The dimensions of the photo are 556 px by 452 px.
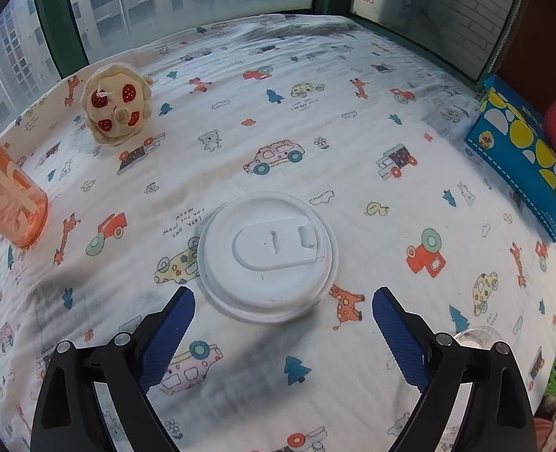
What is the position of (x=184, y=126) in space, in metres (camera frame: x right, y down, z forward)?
(-0.097, -0.101, 0.215)

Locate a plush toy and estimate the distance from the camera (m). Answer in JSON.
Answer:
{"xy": [115, 105], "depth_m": 0.160}

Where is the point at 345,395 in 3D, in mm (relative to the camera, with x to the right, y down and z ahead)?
(41, 106, 116)

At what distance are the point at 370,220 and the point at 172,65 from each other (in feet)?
1.205

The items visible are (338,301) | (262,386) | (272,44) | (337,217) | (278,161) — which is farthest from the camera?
(272,44)

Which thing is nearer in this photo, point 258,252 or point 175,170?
point 258,252

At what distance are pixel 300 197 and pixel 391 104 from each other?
0.192 metres

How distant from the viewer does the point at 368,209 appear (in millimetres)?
176

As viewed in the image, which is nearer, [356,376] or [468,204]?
[356,376]

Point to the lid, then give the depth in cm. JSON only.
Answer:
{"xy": [268, 254], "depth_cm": 14.1}

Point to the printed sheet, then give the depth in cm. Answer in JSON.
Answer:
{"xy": [321, 110], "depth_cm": 22.9}

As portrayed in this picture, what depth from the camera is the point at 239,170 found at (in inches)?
7.44

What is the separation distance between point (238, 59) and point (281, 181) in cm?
24.7

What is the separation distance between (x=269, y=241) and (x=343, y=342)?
8.0 cm

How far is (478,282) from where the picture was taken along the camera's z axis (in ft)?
0.479

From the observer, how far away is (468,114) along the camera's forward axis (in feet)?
0.845

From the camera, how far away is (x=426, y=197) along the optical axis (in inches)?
7.21

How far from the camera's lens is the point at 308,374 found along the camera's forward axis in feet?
0.405

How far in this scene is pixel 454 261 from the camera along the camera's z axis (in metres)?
0.156

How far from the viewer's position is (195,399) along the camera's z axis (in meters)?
0.112
